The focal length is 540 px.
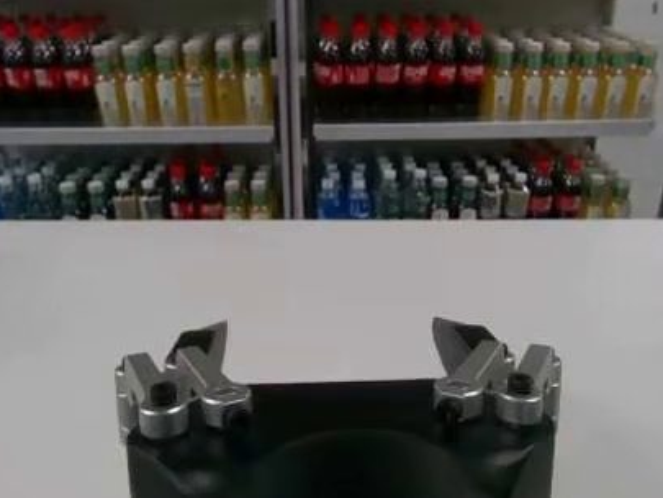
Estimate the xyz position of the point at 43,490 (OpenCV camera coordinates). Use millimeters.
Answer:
(-146, 122, 276)

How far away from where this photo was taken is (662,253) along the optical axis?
1.739 feet

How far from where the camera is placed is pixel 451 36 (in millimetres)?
1324

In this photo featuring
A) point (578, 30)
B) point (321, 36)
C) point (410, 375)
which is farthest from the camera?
point (578, 30)

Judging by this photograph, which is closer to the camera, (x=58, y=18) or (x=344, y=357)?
(x=344, y=357)

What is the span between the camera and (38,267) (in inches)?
19.59

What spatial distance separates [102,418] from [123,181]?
1.24 meters

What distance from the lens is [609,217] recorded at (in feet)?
4.80

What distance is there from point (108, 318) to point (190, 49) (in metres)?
1.07

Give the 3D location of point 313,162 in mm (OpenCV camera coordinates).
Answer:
(-45, -215, 1366)

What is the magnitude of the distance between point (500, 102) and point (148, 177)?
0.95 metres

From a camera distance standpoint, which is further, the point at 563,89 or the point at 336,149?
the point at 336,149

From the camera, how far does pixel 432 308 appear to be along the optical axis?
435mm

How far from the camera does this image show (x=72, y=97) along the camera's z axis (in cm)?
136.8

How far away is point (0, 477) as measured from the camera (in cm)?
28.3

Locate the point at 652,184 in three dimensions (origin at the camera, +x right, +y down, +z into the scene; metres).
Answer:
(0.912, -0.183, 1.516)

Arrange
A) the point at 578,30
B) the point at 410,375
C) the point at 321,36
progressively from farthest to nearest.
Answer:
1. the point at 578,30
2. the point at 321,36
3. the point at 410,375

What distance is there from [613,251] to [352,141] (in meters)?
1.17

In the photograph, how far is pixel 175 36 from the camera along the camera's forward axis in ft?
4.65

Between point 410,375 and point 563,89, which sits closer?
point 410,375

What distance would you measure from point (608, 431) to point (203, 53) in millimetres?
1291

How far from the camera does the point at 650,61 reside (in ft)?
4.34

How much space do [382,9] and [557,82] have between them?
0.53 m
